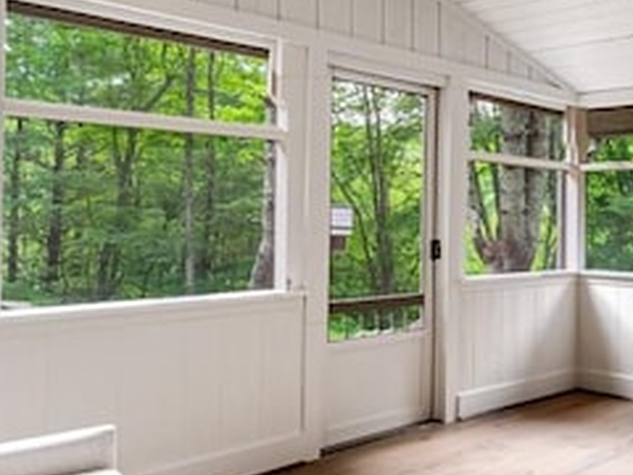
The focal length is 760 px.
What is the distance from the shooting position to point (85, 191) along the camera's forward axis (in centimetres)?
350

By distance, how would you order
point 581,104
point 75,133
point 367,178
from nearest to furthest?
point 75,133, point 367,178, point 581,104

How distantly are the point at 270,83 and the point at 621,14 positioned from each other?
6.41ft

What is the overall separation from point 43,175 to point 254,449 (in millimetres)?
1532

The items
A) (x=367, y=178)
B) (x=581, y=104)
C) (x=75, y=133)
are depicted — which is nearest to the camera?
(x=75, y=133)

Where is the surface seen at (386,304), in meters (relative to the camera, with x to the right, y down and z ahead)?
(0.42, 0.38, 4.41)

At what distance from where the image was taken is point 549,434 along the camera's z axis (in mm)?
4185

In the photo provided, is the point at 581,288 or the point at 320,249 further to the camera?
the point at 581,288

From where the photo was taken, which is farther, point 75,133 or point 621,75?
point 621,75

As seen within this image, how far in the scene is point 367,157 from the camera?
4325 mm

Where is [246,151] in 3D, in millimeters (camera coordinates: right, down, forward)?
(-296, -415, 3881)

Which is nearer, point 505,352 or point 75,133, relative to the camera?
point 75,133

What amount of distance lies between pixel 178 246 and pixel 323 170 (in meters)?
0.80

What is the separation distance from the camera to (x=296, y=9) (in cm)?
392

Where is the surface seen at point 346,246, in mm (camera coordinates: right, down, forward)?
(191, 48, 4241)

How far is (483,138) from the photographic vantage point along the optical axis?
4799 millimetres

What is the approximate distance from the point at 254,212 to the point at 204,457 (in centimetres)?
116

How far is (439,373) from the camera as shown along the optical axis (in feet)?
15.0

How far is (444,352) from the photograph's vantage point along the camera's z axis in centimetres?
452

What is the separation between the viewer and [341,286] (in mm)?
4239

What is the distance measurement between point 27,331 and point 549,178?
341 cm

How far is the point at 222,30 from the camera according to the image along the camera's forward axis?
3.76m

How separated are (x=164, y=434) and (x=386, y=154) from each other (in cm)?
185
